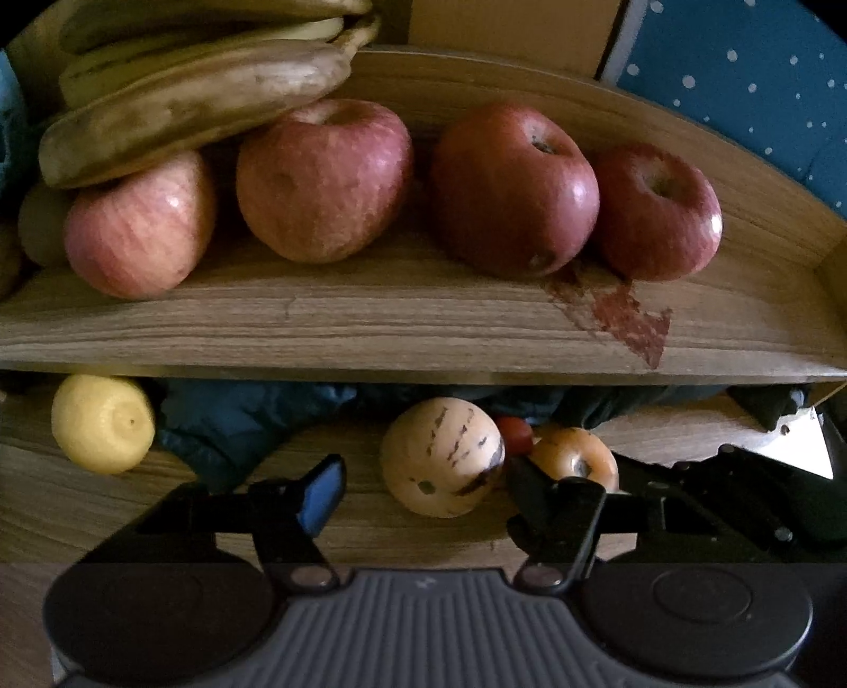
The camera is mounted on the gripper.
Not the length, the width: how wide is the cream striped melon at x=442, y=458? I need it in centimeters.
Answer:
About 5.2 cm
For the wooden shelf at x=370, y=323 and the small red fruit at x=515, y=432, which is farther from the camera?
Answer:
The small red fruit
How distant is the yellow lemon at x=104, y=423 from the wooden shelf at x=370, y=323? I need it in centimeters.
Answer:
About 12.9 cm
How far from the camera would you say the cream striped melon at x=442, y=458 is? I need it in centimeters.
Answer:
About 14.3 cm
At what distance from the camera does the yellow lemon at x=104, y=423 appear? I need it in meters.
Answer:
About 0.128 m
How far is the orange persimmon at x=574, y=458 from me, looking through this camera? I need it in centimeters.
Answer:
About 15.8 cm
